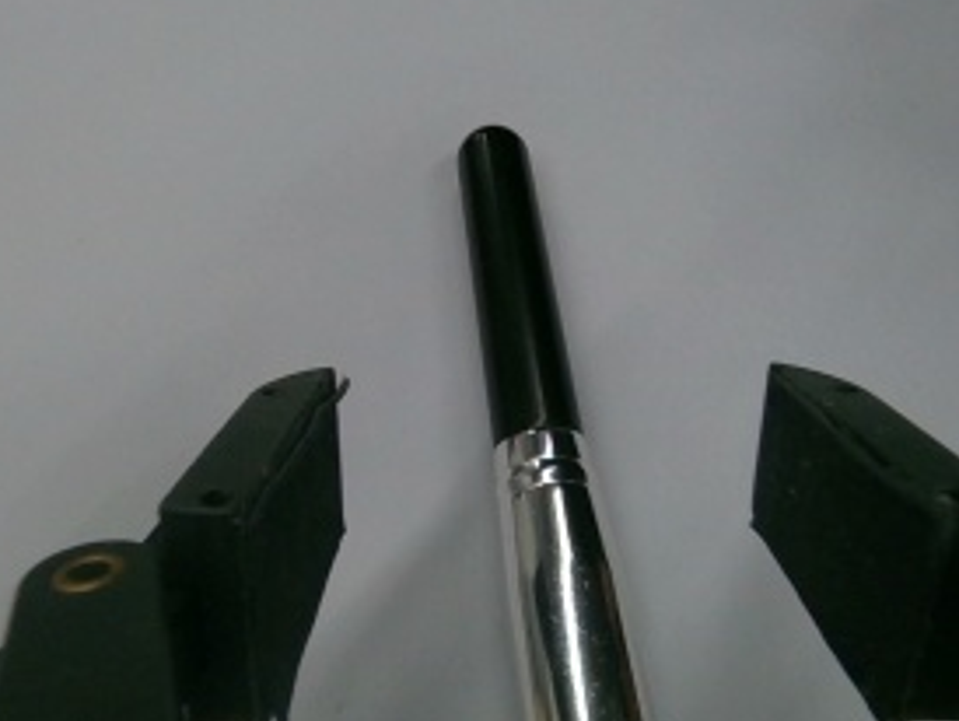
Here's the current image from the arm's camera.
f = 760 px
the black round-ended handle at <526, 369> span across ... 14 mm
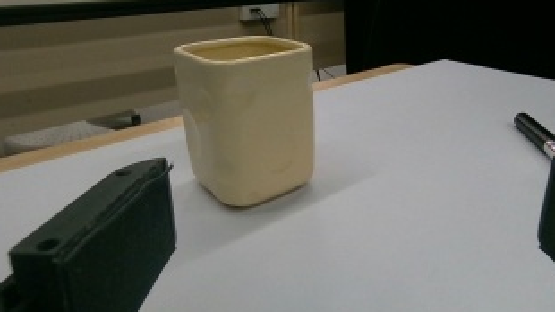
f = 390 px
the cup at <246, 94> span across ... 92 mm
